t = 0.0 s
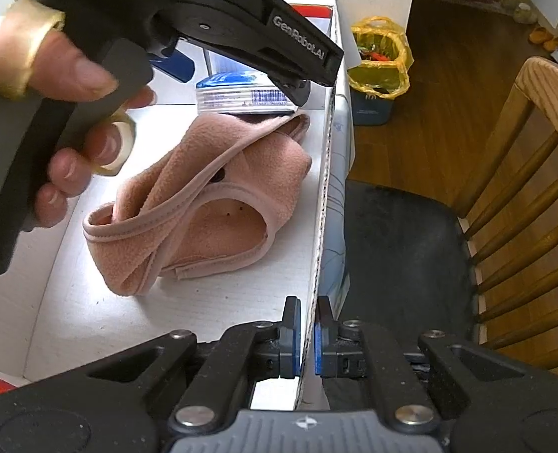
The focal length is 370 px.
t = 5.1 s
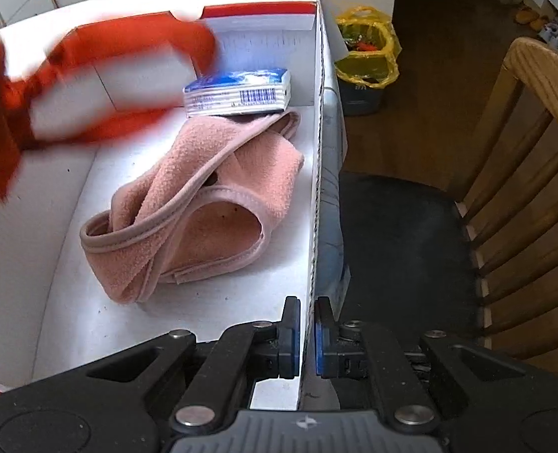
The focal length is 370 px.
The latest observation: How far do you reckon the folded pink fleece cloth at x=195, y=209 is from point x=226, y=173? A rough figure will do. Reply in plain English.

The folded pink fleece cloth at x=195, y=209 and point x=226, y=173 sit about 3 cm from each other.

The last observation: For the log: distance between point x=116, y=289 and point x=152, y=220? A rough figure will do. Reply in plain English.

A straight line from point x=116, y=289 to point x=152, y=220 would be 5 cm long.

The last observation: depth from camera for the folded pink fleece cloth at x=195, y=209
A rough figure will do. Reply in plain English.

The folded pink fleece cloth at x=195, y=209 appears at a camera distance of 19 cm.

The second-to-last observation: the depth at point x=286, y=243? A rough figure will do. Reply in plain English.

Looking through the camera, point x=286, y=243 is about 25 cm away.

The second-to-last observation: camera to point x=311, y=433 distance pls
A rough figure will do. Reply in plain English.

Point x=311, y=433 has a depth from the camera of 5 cm.

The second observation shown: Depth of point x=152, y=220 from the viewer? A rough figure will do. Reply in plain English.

From where the picture was taken, point x=152, y=220 is about 18 cm away.

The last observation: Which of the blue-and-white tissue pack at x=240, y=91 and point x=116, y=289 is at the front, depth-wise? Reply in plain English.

Of the blue-and-white tissue pack at x=240, y=91 and point x=116, y=289, the shallower in depth is point x=116, y=289.

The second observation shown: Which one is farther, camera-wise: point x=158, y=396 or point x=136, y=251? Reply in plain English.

Between point x=158, y=396 and point x=136, y=251, the greater distance from the camera belongs to point x=136, y=251.

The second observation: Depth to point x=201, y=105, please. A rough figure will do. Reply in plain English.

The distance from the camera to point x=201, y=105 is 24 cm.

